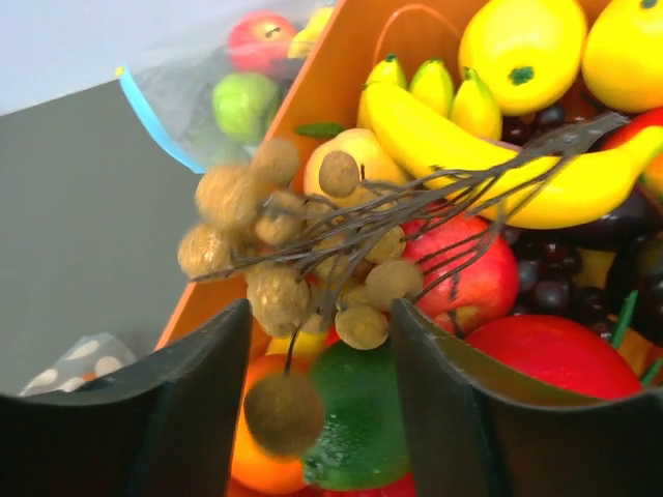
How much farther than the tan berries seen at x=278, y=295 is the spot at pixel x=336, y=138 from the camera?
Roughly 119 millimeters farther from the camera.
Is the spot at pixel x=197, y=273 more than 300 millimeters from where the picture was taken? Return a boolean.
False
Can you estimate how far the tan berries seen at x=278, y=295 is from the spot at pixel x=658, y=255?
About 177 millimeters, straight-line.
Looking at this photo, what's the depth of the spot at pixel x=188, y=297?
Looks like 231 millimeters.
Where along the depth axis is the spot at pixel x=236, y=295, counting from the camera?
Around 263 millimeters.
